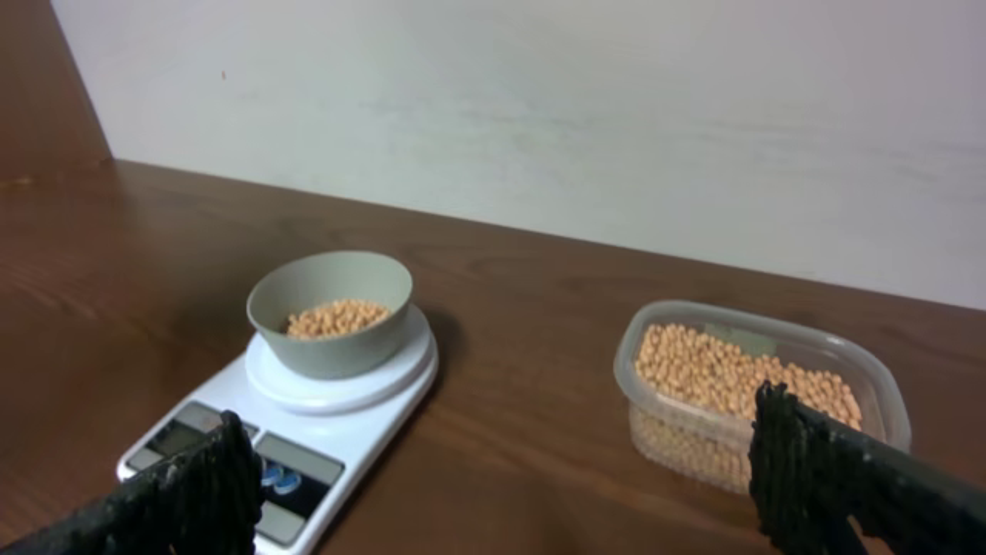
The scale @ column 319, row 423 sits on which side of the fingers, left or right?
Left.
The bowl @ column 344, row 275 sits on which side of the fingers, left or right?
Left.
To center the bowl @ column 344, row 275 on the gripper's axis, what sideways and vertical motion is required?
12.4 centimeters to the left, then 10.6 centimeters down.
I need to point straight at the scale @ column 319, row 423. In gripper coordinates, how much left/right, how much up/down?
11.7 centimeters to the left, then 16.4 centimeters down.
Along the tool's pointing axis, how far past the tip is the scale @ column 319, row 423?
19.7 centimeters.
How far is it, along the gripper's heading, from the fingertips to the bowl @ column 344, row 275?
31.4 centimeters.
